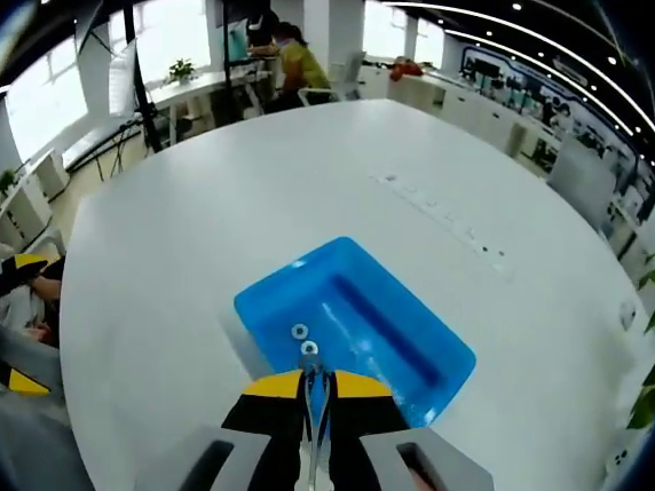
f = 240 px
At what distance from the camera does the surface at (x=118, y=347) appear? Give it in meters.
Approximately 0.175m
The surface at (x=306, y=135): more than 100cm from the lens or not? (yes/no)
No
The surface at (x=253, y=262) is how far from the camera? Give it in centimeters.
Approximately 27.0cm
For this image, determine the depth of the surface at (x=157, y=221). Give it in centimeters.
Approximately 31.4cm
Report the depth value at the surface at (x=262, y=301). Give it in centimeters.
Approximately 20.3cm
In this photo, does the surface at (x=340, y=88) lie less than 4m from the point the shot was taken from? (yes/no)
Yes
